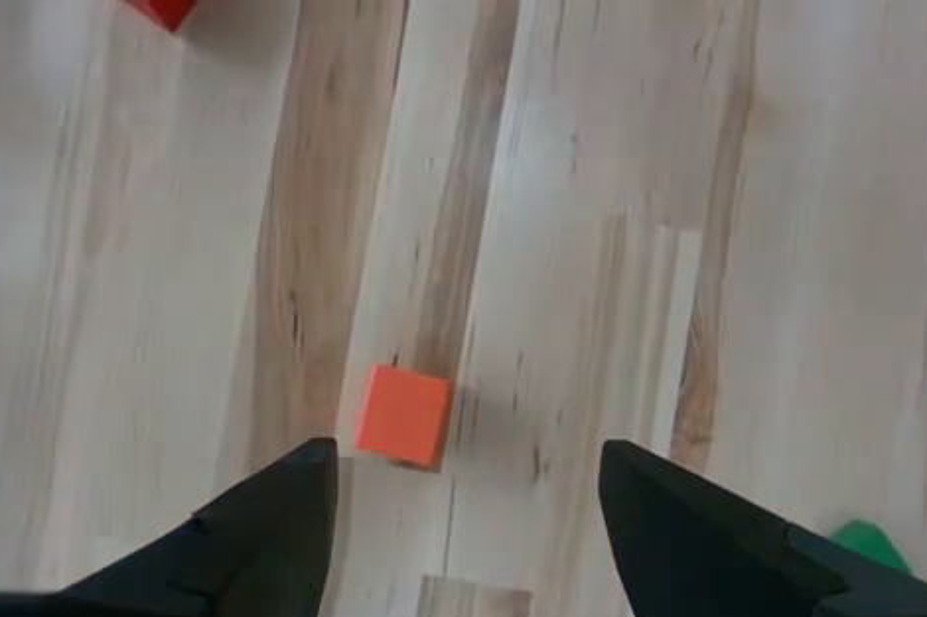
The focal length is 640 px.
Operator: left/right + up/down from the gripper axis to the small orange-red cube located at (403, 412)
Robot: 0.7 in left, 1.5 in down.
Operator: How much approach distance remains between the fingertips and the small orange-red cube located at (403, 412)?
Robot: Approx. 4.3 in.
